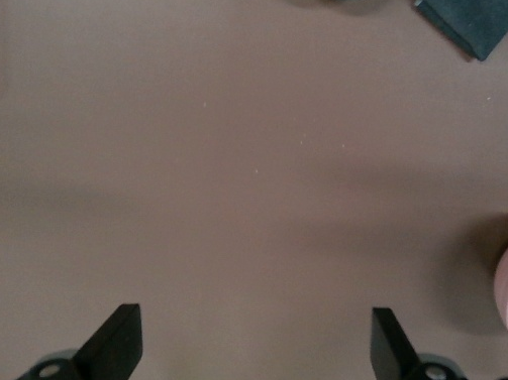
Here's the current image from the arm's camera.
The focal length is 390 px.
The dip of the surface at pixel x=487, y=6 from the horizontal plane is 3 degrees.
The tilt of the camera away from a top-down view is 18 degrees.
